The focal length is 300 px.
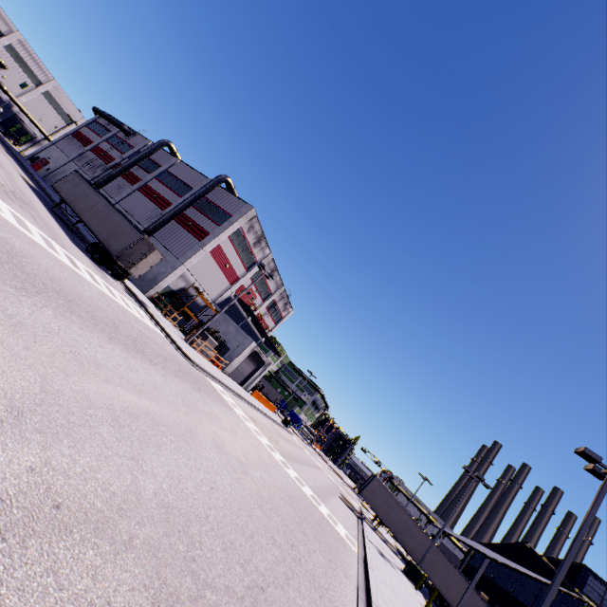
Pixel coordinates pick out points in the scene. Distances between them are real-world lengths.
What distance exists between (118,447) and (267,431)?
77.5 ft

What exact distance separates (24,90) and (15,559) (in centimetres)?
9207

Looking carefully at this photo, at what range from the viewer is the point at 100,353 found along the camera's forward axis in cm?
856

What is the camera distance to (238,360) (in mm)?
34750

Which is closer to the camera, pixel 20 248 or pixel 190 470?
pixel 190 470

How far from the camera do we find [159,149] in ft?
137

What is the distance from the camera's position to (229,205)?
3534 centimetres

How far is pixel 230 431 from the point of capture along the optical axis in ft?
47.8

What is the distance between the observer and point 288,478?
1716 cm

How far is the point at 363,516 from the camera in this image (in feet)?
116

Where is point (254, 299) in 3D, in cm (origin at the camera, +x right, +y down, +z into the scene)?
(-718, -63, 4459)

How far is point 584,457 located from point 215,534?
50.8ft

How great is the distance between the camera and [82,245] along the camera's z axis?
2473cm

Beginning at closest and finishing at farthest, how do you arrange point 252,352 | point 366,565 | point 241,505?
point 241,505, point 366,565, point 252,352

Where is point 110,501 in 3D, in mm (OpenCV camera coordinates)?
(-2738, 2805, 4305)

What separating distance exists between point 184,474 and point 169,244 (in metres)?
31.2

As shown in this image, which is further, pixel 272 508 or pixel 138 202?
pixel 138 202

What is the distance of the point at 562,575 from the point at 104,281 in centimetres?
2615

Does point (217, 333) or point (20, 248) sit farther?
point (217, 333)

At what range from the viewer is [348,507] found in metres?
32.1

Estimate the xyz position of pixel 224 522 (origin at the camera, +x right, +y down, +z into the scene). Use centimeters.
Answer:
(-173, 477, 662)

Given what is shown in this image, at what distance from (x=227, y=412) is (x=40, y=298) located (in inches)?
472

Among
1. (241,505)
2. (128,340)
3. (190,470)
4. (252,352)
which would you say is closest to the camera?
(190,470)
